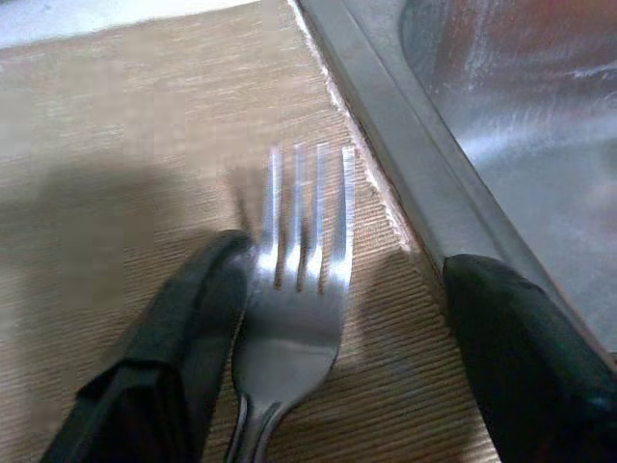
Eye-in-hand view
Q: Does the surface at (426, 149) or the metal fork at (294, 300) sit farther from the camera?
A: The surface at (426, 149).
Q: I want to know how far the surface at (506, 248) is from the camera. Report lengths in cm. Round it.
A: 12 cm.
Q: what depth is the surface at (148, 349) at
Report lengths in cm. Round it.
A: 6 cm.
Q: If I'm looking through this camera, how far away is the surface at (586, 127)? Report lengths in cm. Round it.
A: 37 cm.
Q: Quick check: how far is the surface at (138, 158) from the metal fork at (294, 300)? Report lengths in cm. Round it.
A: 9 cm.
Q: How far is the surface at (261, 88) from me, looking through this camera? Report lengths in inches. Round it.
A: 7 in.
